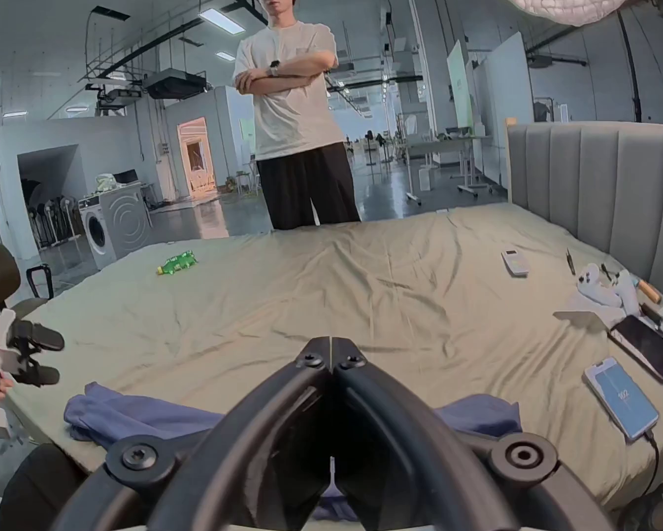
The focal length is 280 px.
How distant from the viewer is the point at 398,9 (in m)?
4.541

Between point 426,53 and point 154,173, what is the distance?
7539 millimetres

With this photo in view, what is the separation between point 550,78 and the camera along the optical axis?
4.467 m

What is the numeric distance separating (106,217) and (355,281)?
2723 millimetres

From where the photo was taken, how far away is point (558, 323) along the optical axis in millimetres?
407

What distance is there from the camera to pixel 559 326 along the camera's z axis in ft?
1.320

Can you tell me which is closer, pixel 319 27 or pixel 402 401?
pixel 402 401

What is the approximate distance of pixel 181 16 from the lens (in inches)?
134.20

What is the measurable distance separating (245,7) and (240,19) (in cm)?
74.9

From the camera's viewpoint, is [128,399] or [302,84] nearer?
[128,399]

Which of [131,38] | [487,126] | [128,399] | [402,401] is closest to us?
[402,401]

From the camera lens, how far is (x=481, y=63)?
2789 mm

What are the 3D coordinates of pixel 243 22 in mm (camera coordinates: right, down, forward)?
(-1881, -4913, 4076)

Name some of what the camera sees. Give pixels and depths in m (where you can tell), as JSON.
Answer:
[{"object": "padded headboard", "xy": [646, 189]}, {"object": "shirt", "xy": [144, 411], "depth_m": 0.360}]

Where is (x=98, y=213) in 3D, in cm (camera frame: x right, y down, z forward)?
(-231.2, -41.1, 211.5)

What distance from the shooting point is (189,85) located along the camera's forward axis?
222.04 inches

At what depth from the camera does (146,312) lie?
701mm

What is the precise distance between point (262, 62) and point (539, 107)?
5583mm
